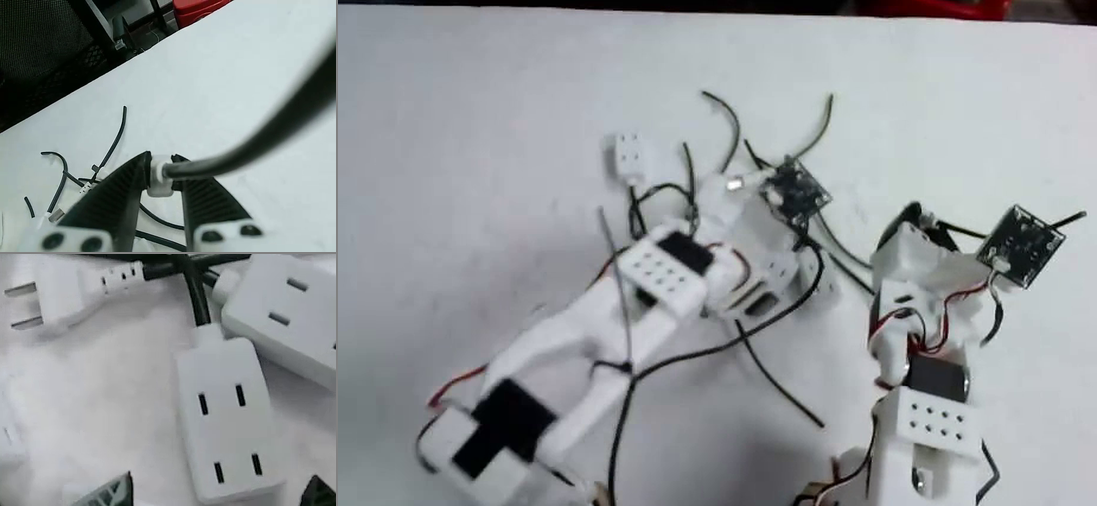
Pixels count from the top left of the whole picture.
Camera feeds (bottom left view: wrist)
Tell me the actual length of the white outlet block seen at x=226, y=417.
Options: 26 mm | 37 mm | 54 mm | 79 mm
54 mm
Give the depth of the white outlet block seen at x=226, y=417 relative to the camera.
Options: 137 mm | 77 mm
137 mm
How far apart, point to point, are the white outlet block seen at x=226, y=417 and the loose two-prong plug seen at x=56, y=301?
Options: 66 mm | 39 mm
66 mm
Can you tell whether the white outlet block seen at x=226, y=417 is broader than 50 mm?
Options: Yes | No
No
